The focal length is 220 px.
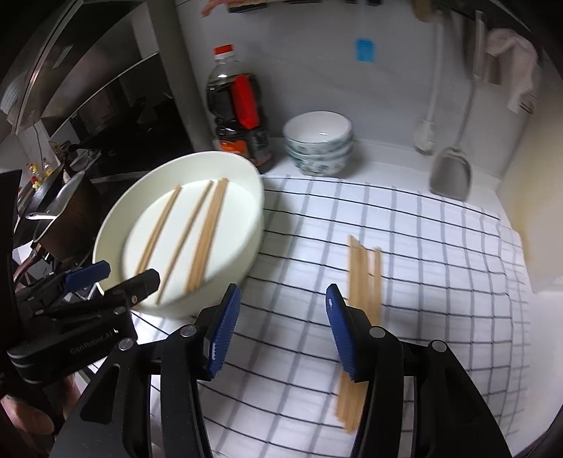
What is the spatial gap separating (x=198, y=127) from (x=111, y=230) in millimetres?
283

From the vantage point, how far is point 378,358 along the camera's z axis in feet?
0.205

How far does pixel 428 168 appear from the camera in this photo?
1.206 feet

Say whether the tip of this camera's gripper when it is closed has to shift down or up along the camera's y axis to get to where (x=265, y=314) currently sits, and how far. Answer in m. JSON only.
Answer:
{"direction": "down", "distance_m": 0.053}

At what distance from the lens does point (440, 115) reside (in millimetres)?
275

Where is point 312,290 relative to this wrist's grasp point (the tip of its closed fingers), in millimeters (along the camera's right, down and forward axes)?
(36, 26, 134)

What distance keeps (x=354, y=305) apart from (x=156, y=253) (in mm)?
293

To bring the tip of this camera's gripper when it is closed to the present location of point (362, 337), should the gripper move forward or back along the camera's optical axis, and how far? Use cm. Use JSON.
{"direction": "back", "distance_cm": 5.4}

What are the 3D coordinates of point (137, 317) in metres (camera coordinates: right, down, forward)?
(-0.219, 0.116, 0.256)

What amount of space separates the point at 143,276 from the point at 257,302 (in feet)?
0.511

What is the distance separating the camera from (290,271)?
0.924 feet

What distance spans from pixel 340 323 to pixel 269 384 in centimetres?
16.9

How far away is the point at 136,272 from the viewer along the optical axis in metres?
0.278

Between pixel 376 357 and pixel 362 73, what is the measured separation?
408mm

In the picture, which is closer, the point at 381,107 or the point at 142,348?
the point at 142,348

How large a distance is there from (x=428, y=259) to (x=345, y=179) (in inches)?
8.11

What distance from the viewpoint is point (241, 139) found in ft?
1.120

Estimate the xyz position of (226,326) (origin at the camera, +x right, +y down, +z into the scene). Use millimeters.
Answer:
(-25, 39, 90)

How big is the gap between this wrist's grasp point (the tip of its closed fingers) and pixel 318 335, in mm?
130

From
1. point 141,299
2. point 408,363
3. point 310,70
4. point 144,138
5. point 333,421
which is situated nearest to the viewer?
point 408,363

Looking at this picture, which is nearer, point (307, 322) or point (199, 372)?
point (199, 372)

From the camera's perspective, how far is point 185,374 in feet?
0.178

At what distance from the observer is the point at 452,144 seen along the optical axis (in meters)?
0.305

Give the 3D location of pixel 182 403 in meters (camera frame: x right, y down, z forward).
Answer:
(-0.029, 0.046, 0.043)

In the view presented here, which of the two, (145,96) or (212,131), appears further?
(212,131)

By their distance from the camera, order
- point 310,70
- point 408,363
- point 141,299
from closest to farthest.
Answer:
point 408,363
point 141,299
point 310,70

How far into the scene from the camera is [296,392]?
0.192m
